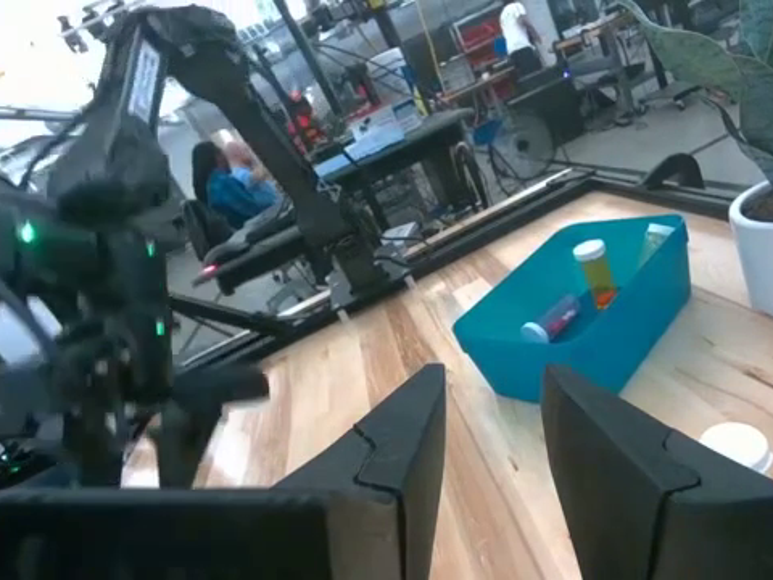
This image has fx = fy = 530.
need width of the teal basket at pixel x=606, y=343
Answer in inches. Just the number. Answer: 7.7
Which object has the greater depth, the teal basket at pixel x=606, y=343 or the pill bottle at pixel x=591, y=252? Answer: pill bottle
